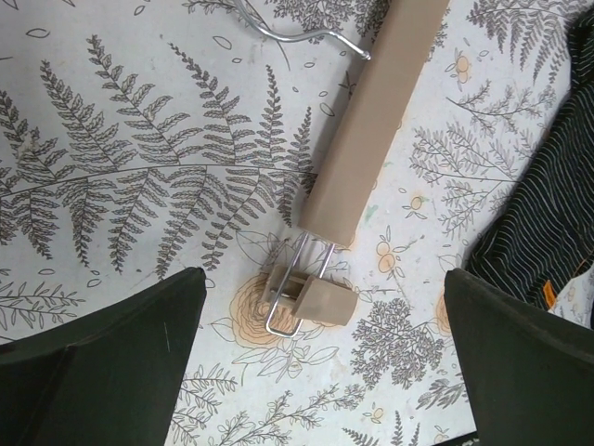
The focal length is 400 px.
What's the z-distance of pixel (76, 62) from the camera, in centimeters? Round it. 16 cm.
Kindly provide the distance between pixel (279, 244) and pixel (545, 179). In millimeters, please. 217 mm.
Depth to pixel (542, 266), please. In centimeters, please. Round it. 30 cm.
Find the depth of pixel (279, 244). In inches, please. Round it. 8 in.
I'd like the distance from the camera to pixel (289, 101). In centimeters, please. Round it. 20 cm.
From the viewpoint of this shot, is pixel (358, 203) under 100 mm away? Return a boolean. False
